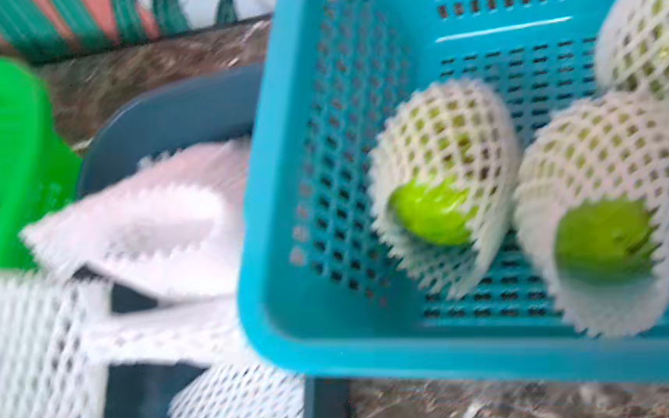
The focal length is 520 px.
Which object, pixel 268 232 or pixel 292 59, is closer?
pixel 268 232

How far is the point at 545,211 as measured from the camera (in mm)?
213

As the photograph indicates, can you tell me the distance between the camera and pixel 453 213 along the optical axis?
0.789 ft

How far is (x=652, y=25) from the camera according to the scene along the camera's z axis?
22.1 centimetres

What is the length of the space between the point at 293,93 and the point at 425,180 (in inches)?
2.88

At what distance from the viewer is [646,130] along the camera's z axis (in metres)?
0.199

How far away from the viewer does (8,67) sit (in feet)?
1.236

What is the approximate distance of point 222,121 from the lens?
1.176 feet

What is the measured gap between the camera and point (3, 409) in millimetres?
275

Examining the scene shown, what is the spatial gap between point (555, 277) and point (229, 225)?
0.468 ft

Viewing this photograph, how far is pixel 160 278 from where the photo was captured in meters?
0.266

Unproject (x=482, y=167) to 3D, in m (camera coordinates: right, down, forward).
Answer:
(0.071, -0.018, 0.244)

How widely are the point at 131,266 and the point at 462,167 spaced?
158 mm

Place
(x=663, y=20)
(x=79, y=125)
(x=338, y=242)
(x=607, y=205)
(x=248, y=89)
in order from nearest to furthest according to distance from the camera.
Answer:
(x=607, y=205)
(x=663, y=20)
(x=338, y=242)
(x=248, y=89)
(x=79, y=125)

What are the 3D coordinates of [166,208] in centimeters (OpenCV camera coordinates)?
(-7.3, 0.2, 26.3)

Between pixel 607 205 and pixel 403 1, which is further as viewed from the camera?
pixel 403 1

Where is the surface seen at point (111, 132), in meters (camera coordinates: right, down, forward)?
(-0.133, -0.040, 0.375)

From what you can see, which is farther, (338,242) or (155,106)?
(155,106)

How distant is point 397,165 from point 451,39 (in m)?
0.153

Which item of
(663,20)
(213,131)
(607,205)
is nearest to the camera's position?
(607,205)

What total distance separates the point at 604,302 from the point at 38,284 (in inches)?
9.91

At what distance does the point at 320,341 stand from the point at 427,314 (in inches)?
4.46

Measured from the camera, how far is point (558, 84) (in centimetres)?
32.1
